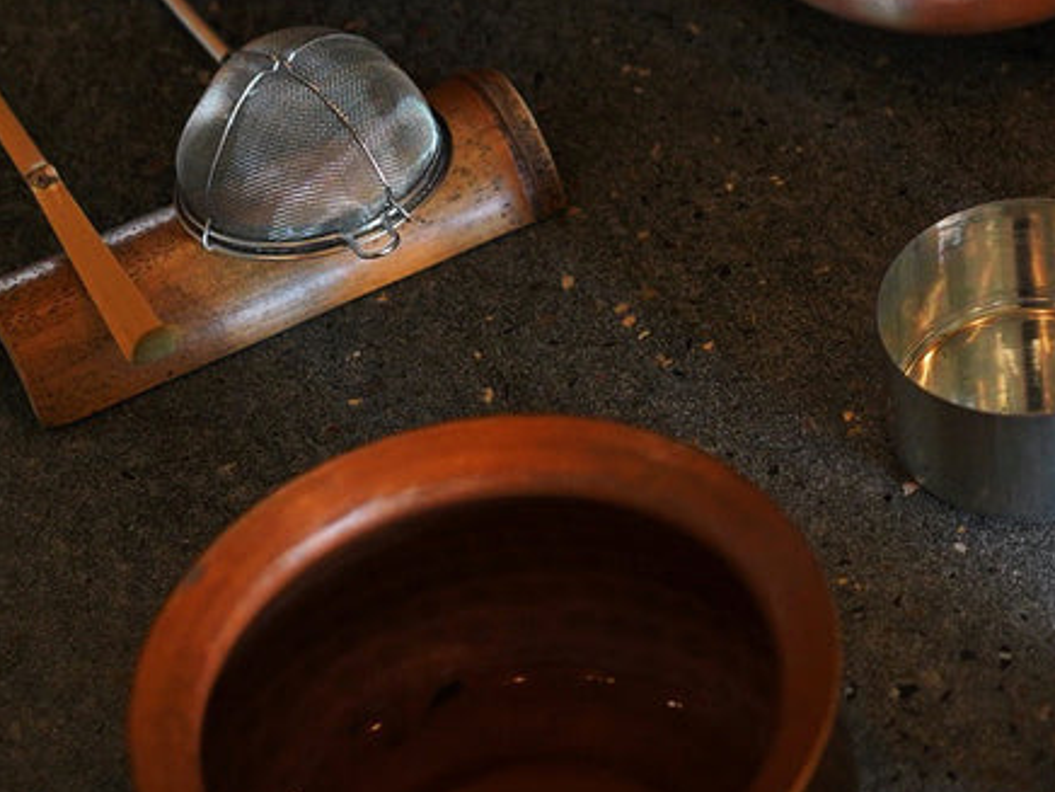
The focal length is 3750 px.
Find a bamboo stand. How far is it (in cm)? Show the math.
Position in the image: (267, 287)
Opposite edges: (13, 364), (548, 153)
Size in pixels = √((548 - 13)² + (364 - 153)²) = 575 px
Actual size ≈ 13.3 cm
Depth = focal length · actual size / size in pixels = 3750 · 13.3 / 575 = 86.7 cm
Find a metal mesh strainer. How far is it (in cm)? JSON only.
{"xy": [293, 134], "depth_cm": 86.9}
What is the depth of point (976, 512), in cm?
83.4
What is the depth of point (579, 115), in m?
0.930
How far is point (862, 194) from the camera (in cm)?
90.6
